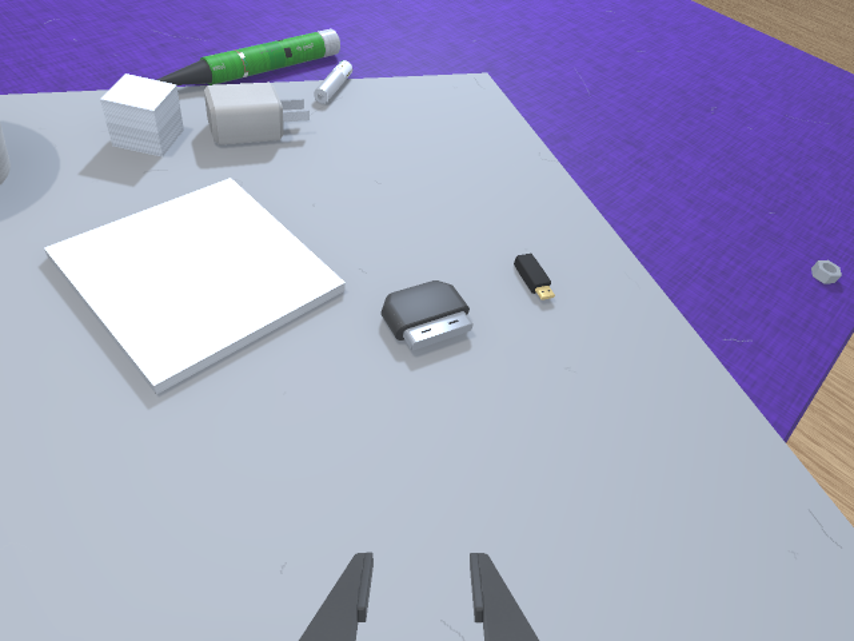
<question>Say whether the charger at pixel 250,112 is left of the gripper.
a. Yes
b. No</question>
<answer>a.</answer>
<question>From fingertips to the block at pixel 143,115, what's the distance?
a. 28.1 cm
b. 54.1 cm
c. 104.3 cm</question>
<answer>a.</answer>
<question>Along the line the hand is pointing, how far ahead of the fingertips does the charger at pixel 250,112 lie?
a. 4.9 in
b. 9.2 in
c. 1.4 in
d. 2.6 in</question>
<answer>b.</answer>
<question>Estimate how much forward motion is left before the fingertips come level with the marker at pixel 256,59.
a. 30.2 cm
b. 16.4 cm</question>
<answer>a.</answer>
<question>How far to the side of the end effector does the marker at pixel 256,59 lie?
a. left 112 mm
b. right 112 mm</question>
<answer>a.</answer>
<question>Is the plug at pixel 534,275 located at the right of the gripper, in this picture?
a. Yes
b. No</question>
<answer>a.</answer>
